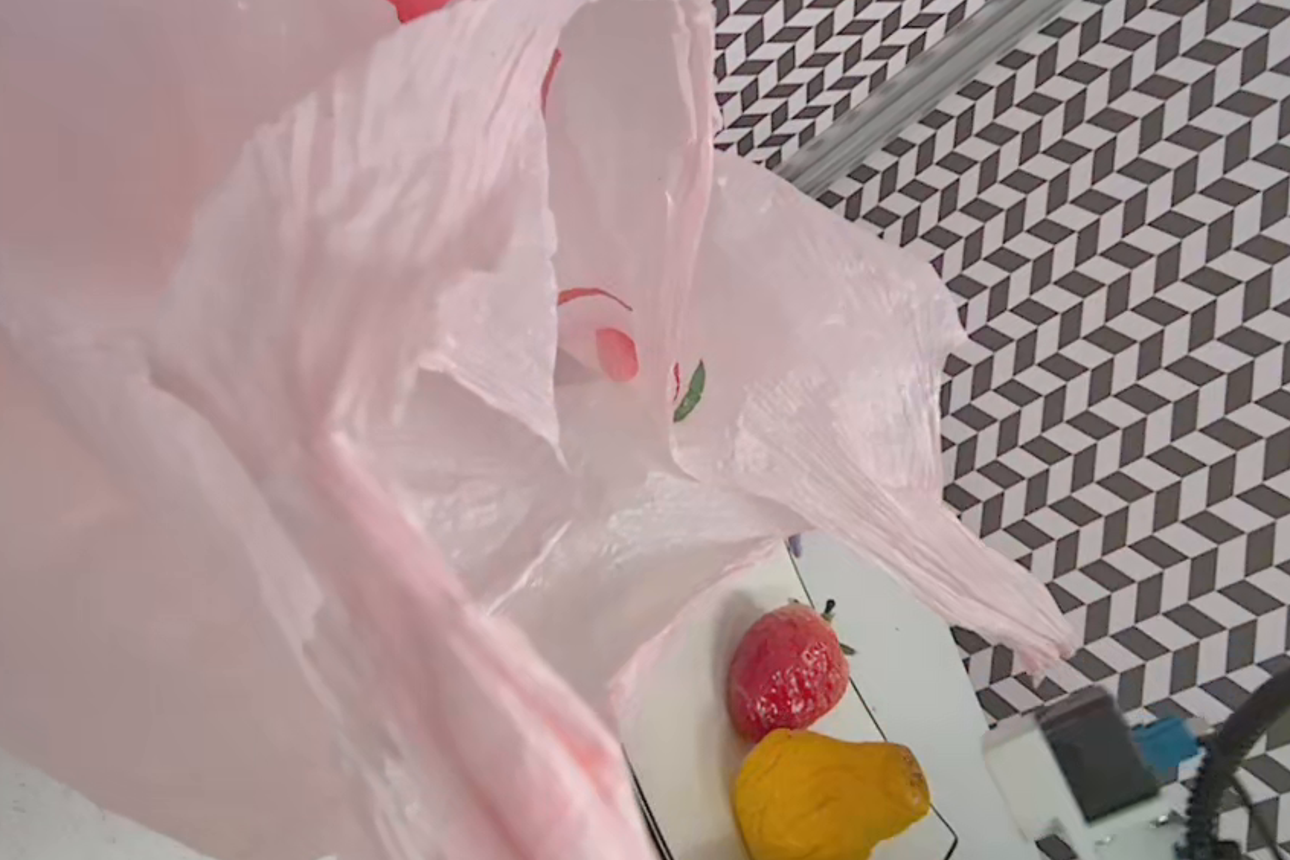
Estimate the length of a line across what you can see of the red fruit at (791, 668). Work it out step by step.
Physical span: about 6.5 cm
Edges: (726, 701), (840, 645)
Span in the image = sqrt((840 - 726)^2 + (701 - 645)^2) = 127 px
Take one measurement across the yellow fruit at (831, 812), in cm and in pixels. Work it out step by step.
Physical span: about 7.8 cm
Edges: (732, 797), (911, 824)
Span in the image = sqrt((911 - 732)^2 + (824 - 797)^2) = 181 px
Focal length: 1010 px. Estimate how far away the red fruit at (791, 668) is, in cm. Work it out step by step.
Depth = focal length * physical span / span in the image = 1010 * 6.5 / 127 = 51.7 cm
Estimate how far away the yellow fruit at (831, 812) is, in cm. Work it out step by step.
Depth = focal length * physical span / span in the image = 1010 * 7.8 / 181 = 43.5 cm
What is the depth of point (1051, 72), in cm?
85.2
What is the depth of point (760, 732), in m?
0.51
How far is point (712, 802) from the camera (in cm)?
47.3
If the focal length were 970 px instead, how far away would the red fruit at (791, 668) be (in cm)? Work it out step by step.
Depth = focal length * physical span / span in the image = 970 * 6.5 / 127 = 49.6 cm
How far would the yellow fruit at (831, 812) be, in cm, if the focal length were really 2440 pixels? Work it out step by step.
Depth = focal length * physical span / span in the image = 2440 * 7.8 / 181 = 105.1 cm
